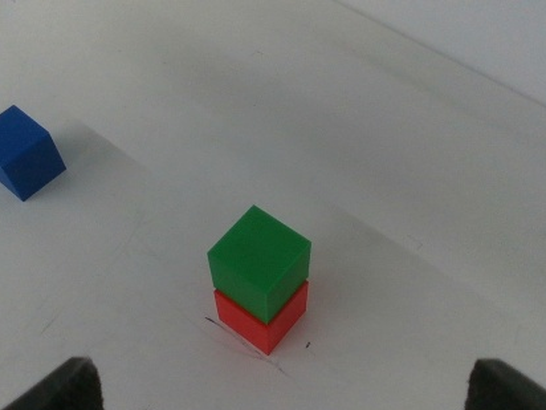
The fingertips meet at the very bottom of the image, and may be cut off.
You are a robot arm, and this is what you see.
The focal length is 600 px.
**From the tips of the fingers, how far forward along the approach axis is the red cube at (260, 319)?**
The red cube at (260, 319): 27.8 centimeters.

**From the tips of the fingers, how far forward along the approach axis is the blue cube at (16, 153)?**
The blue cube at (16, 153): 39.7 centimeters.

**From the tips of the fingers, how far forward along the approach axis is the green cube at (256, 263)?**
The green cube at (256, 263): 25.4 centimeters.

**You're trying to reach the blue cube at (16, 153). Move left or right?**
Going by the photo, left.

